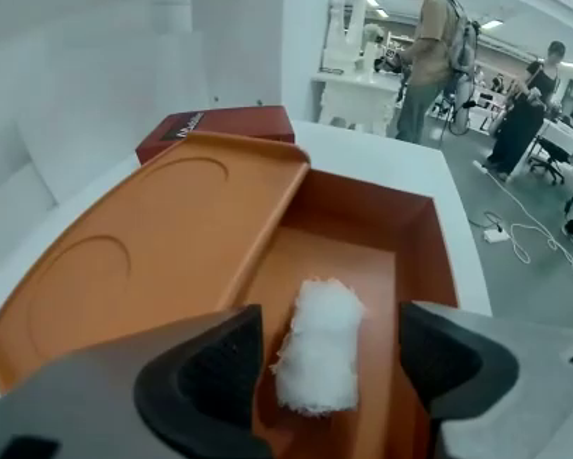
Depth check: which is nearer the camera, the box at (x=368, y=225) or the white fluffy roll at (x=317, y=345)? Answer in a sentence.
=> The nearer one is the white fluffy roll.
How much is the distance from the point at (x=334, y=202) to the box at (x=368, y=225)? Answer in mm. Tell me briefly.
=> approx 43 mm
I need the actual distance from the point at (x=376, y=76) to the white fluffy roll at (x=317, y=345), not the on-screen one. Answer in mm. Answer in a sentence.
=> It comes to 1431 mm.
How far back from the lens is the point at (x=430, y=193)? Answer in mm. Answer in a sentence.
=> The camera is 253 mm from the point at (x=430, y=193).
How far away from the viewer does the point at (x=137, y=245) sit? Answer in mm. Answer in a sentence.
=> I'd say 125 mm.
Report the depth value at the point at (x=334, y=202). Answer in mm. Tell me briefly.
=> Depth: 200 mm.
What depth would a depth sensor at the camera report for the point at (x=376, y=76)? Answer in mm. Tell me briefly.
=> 1007 mm, roughly.
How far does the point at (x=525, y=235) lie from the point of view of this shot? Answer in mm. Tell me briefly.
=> 1021 mm from the camera.
